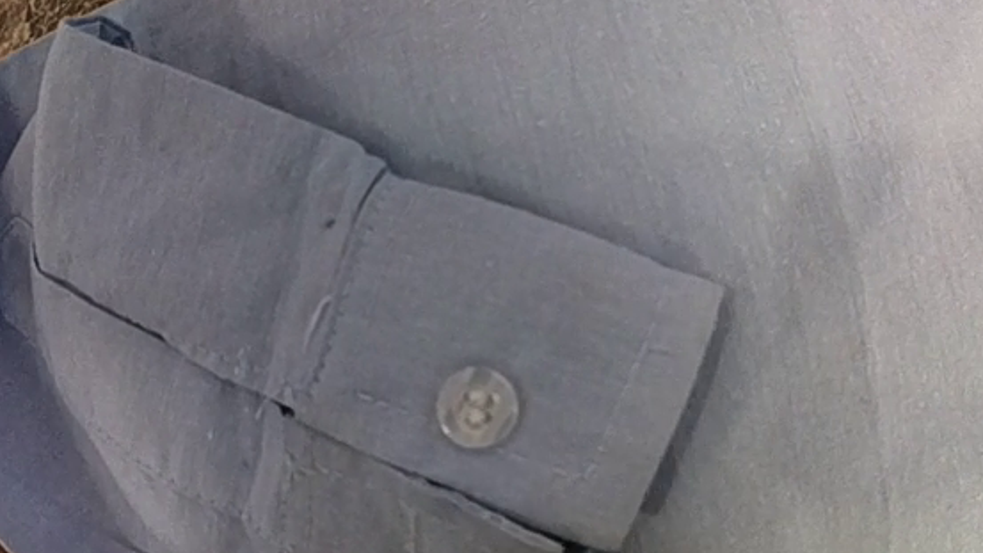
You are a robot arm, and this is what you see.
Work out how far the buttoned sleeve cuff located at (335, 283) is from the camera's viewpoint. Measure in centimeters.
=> It's 9.2 cm away.
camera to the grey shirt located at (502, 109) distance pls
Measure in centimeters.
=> About 9.7 cm from the camera.
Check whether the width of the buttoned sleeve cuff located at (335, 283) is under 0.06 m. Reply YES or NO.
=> YES.
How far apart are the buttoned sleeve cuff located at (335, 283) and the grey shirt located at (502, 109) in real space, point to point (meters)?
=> About 0.039 m apart.
